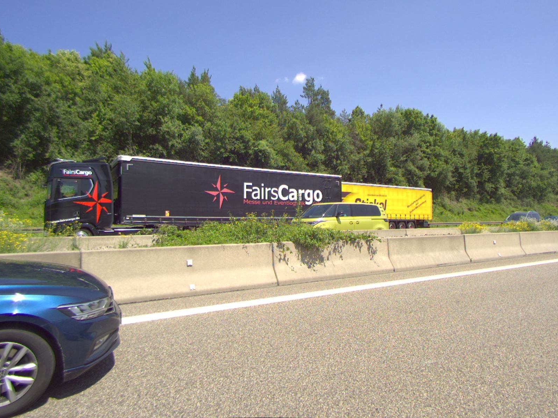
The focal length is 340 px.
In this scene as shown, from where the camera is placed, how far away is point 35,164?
99.4ft

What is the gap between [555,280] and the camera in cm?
787

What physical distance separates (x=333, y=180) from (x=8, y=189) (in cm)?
2561

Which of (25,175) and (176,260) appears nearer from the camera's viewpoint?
(176,260)

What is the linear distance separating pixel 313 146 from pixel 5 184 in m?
32.4

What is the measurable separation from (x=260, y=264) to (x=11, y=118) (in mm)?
35091

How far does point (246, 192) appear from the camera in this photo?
62.5ft

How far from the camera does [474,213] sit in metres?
57.8

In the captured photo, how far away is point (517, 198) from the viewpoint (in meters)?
75.7

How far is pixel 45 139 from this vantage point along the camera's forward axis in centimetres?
3033

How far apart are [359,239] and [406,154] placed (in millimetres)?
51782

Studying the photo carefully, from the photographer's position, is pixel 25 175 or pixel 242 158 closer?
pixel 25 175

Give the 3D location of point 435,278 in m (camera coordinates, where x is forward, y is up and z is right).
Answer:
(7.84, -1.49, 3.51)

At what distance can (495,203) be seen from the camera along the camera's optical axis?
67760 mm

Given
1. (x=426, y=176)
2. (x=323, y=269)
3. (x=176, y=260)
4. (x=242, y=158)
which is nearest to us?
(x=176, y=260)

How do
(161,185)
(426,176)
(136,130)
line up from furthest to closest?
(426,176), (136,130), (161,185)

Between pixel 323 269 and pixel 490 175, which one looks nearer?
pixel 323 269

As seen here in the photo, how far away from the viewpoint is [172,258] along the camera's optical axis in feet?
19.6

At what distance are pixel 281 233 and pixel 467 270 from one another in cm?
495

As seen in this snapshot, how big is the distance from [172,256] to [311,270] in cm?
305

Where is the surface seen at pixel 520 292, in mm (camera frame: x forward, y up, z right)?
(6609, -1507, 4524)

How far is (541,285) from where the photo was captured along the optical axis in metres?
7.23

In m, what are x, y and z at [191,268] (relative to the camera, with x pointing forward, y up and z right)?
(6.17, -1.03, -1.59)
